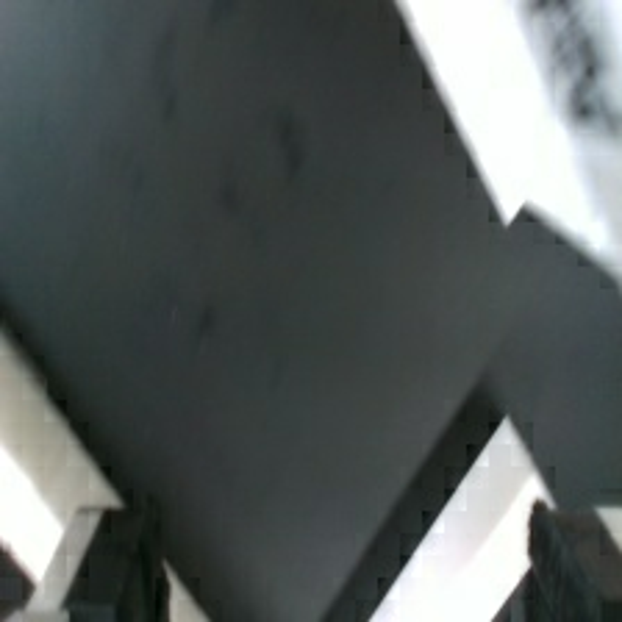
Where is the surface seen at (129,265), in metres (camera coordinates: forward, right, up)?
(0.202, -0.085, 0.011)

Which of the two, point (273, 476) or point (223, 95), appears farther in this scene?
point (273, 476)

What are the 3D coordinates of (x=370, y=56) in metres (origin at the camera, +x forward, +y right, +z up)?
(0.188, 0.024, 0.060)

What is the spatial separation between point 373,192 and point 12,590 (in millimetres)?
219

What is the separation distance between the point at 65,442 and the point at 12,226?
0.202ft

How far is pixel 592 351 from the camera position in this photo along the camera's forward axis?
21.4 centimetres

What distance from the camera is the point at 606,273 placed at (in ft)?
0.681

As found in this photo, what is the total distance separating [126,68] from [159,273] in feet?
0.169

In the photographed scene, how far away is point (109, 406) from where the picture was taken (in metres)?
0.214

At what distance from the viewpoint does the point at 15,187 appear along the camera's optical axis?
0.637 feet

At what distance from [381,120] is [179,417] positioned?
0.410 feet

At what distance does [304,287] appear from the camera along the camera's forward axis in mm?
205

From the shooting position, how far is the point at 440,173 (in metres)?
0.198

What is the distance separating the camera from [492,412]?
219mm

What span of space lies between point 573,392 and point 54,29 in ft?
0.838

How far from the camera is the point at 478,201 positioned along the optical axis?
201 millimetres

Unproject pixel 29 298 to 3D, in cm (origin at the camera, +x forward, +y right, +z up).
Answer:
(20.3, -13.2, 0.2)

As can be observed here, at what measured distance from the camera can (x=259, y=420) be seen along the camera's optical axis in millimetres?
217

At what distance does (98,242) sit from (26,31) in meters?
0.056
